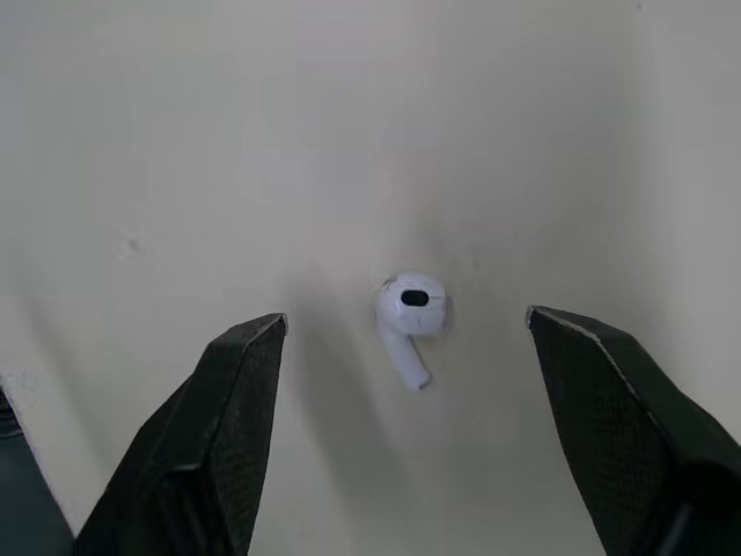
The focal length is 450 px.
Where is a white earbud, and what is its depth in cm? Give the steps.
Location: (412, 301)
Edges: (400, 372), (416, 273)
Size in pixels = sqrt((416 - 400)**2 + (372 - 273)**2) = 100 px
Real size ~ 2.6 cm
Distance from the camera = focal length * real size / size in pixels = 450 * 2.6 / 100 = 11.7 cm
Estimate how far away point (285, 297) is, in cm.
11.4
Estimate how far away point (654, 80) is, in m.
0.100
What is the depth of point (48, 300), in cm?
12.3
